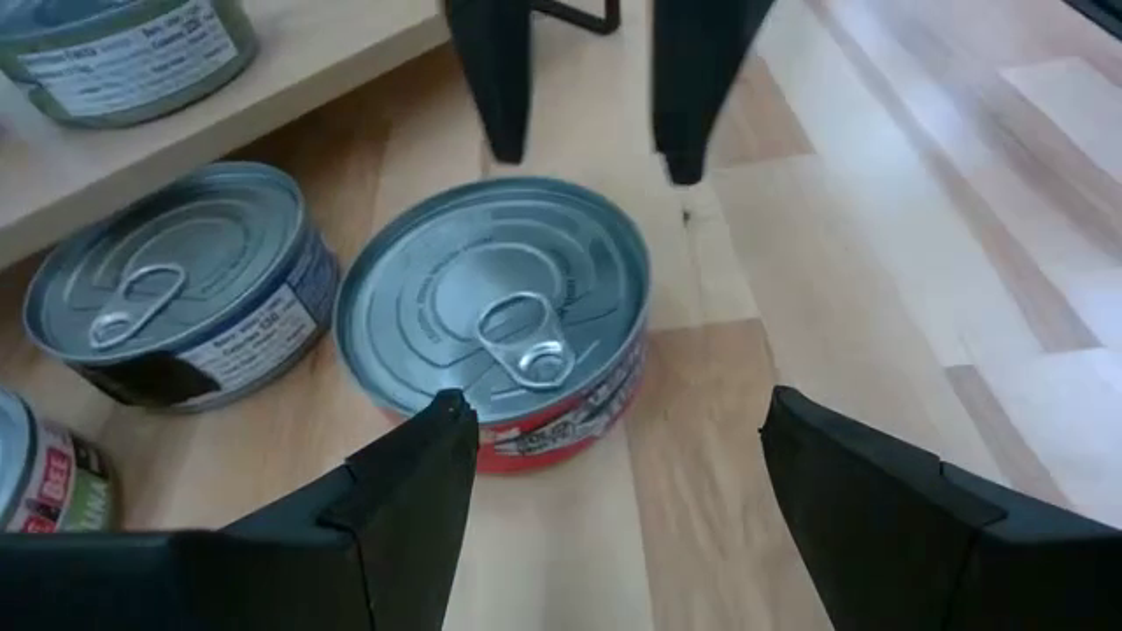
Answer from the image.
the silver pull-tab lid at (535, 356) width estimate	18 mm
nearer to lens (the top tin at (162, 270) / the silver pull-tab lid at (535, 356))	The silver pull-tab lid
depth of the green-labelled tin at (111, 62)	186 mm
